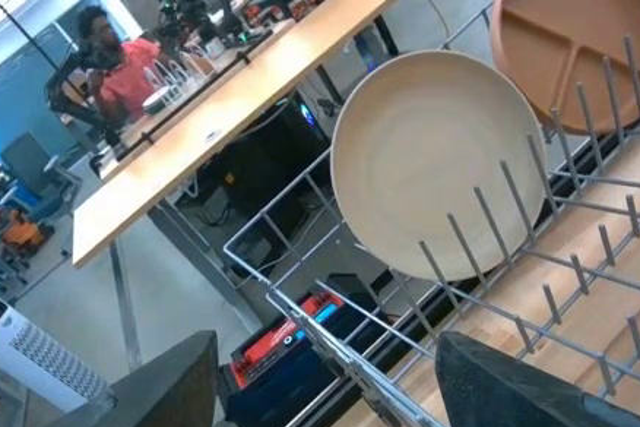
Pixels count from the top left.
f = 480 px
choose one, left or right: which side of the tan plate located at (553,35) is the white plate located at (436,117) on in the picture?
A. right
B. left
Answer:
B
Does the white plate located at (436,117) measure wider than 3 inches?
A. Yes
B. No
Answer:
A
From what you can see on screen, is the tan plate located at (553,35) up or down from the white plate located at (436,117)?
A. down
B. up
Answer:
B
